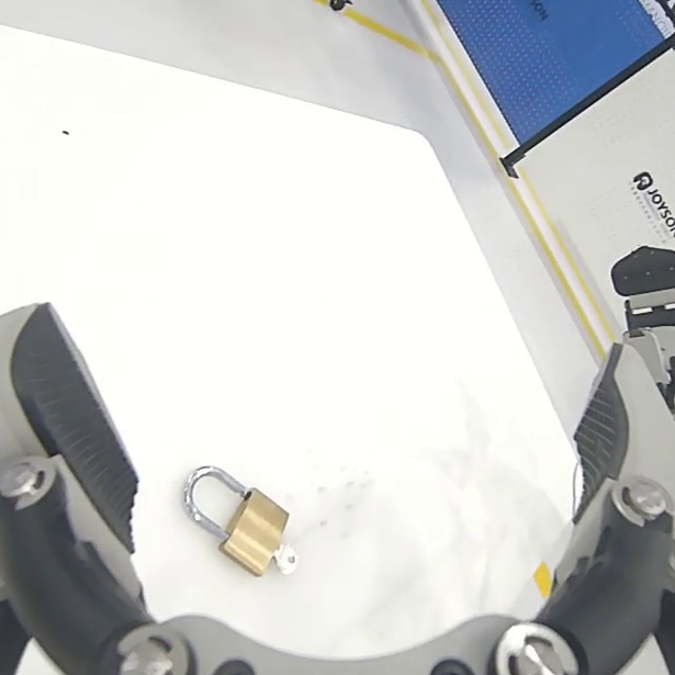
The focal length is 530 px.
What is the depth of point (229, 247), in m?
0.441
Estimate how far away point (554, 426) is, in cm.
75.2
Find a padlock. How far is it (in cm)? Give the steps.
Location: (250, 541)
Endpoints: (221, 551), (263, 492)
Apparent size = √((263 - 221)² + (551 - 492)²) = 72 px
Real size ≈ 4.5 cm
Distance from the camera = focal length · real size / apparent size = 530 · 4.5 / 72 = 33.1 cm
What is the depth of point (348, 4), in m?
2.696
